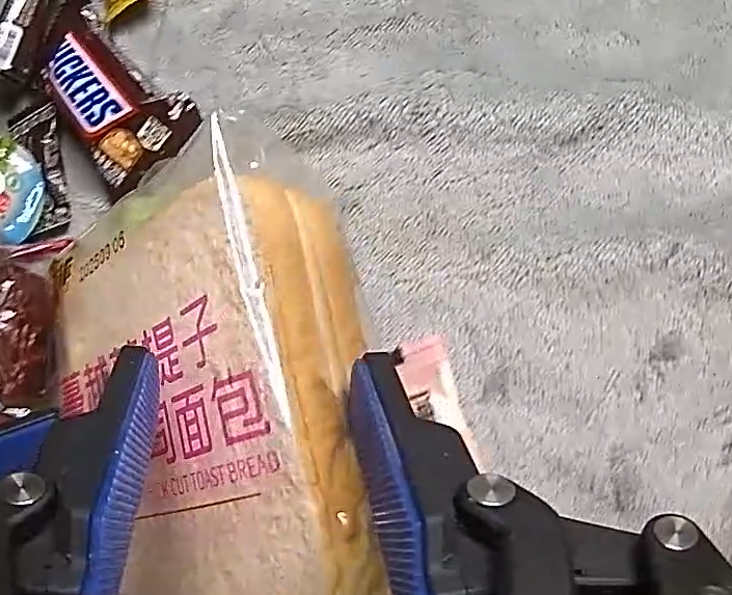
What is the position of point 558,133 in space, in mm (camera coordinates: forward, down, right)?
(167, -43, 54)

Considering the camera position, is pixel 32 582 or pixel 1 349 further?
pixel 1 349

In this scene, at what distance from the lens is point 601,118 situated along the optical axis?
0.164 m

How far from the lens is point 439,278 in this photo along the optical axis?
17.1cm

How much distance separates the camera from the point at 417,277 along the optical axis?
0.566 ft

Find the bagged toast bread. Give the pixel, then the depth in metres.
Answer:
(200,380), 0.119 metres

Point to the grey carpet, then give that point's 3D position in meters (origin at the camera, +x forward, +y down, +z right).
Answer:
(504, 130), at (0.172, -0.045, 0.040)

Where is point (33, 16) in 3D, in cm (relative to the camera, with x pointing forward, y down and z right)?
(20.2, -10.6, -12.5)

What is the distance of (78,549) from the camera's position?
6.9 cm

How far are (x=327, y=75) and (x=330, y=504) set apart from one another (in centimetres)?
13.0

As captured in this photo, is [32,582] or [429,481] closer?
[32,582]

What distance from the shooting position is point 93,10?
0.206 metres

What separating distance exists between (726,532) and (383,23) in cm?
17.8

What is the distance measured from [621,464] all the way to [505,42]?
0.397 ft

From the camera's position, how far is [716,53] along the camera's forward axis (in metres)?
0.157

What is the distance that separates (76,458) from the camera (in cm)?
8.4

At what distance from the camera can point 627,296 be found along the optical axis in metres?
0.157

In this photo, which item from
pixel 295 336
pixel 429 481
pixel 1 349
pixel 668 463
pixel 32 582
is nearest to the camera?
pixel 32 582

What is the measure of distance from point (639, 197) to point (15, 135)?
216mm
